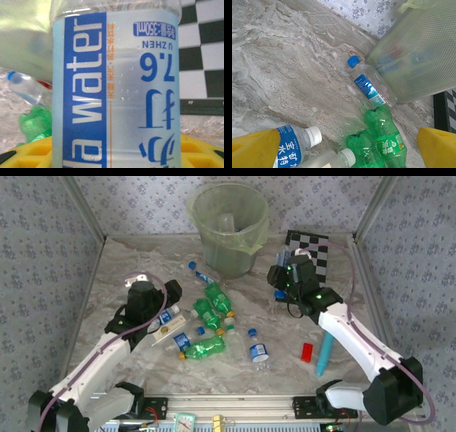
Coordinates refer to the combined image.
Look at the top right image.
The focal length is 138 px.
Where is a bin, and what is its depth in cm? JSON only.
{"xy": [421, 49], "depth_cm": 26.9}
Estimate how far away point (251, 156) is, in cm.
6.8
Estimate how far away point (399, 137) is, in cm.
28.5
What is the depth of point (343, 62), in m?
0.390
